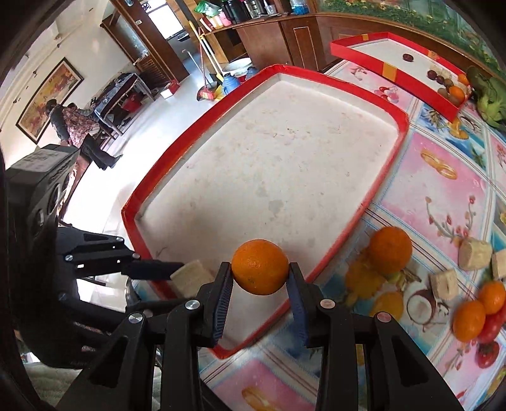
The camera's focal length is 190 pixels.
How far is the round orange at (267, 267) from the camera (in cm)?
11.3
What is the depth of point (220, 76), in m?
1.580
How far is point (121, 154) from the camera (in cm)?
212.3
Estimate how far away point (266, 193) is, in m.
0.182
